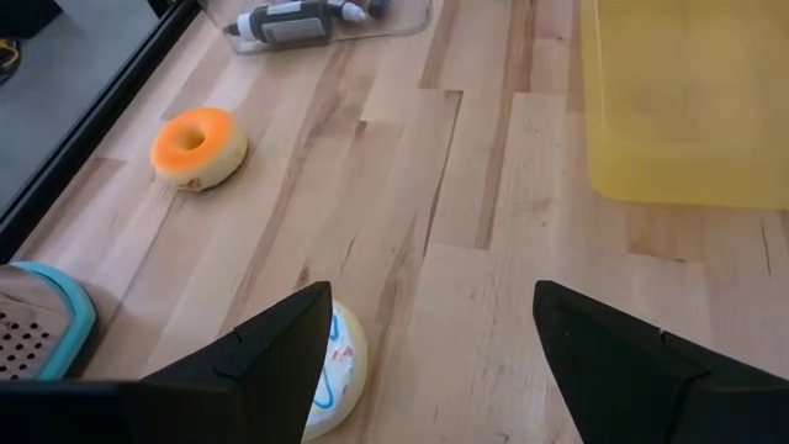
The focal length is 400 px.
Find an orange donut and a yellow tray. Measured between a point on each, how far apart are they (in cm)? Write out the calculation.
Orange donut: pixel (199, 152), depth ≈ 33.4 cm
Yellow tray: pixel (686, 57), depth ≈ 33.4 cm
Offset in the image plane ≈ 41.9 cm
Depth offset = 33.4 − 33.4 = 0.0 cm
Straight-line distance = √(offset in the image plane² + depth offset²) = √(41.9² + 0.0²) = 41.9 cm
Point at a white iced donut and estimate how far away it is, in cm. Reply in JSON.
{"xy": [340, 384], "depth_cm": 22.0}
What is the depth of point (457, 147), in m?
0.327
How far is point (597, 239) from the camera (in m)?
0.267
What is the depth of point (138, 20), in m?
2.422
